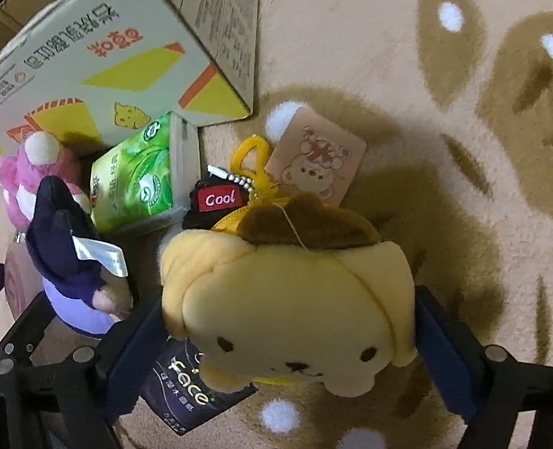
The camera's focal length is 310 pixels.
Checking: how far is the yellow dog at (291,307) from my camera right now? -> roughly 3.5 in
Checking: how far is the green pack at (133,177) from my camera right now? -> roughly 5.8 in
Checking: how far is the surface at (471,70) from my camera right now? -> roughly 5.3 in
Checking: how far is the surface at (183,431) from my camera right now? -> roughly 5.5 in
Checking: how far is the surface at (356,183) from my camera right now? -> roughly 5.8 in
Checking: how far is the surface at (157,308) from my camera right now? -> roughly 3.8 in
